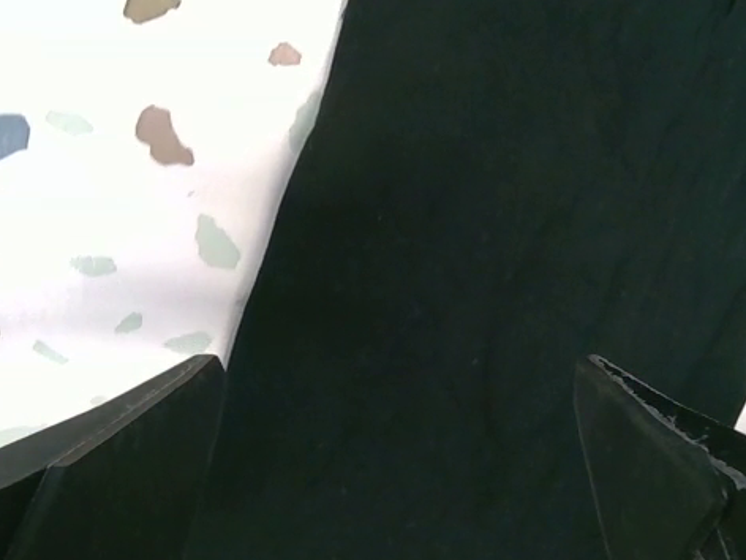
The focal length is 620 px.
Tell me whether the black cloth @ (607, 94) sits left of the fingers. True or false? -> False
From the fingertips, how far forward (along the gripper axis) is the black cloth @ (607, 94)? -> 4.6 in
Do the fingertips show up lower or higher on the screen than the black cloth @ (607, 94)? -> Lower
